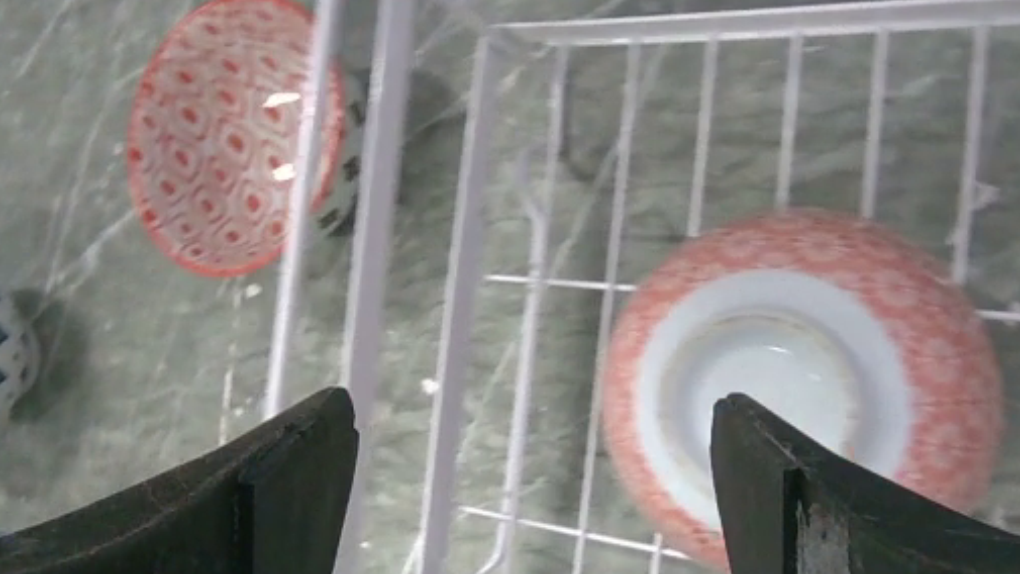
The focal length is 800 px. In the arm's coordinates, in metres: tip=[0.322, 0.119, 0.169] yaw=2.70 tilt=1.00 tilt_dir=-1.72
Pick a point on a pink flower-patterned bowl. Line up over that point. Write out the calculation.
Pink flower-patterned bowl: at (810, 312)
Where the gripper would land: (658, 388)
Gap right in the picture ≈ 0.040 m
Gap up in the picture ≈ 0.020 m
Picture right, in the arm's axes = (cos(yaw), sin(yaw)) = (cos(2.70), sin(2.70)) = (-0.904, 0.427)
Picture up, in the arm's axes = (-sin(yaw), cos(yaw)) = (-0.427, -0.904)
Move = gap right × picture right + gap up × picture up = 0.040 × (-0.904, 0.427) + 0.020 × (-0.427, -0.904) = (-0.045, -0.001) m
Goal = tip + move = (0.322, 0.119) + (-0.045, -0.001) = (0.277, 0.118) m
Length of the move = √((-0.045)² + (-0.001)²) = 0.045 m
Lined up before the move (within 0.02 m)? 0.045 ≥ 0.02, so no
